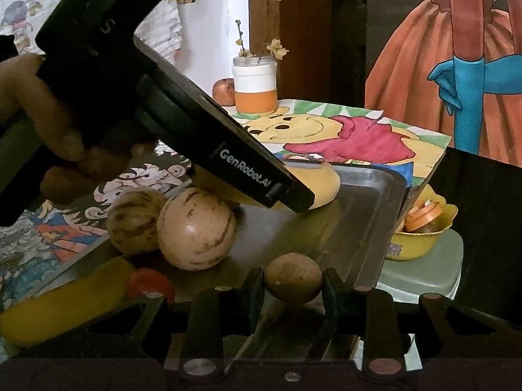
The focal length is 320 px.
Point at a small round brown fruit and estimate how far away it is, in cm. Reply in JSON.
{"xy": [292, 277], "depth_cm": 13.4}
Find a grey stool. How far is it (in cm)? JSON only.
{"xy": [428, 271], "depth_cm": 57.1}
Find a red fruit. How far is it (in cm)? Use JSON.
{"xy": [149, 282], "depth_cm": 15.9}
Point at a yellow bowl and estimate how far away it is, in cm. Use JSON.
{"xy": [424, 242], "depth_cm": 55.4}
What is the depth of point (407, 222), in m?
0.561
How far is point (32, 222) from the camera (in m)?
0.245
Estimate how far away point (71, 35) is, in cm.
8.5
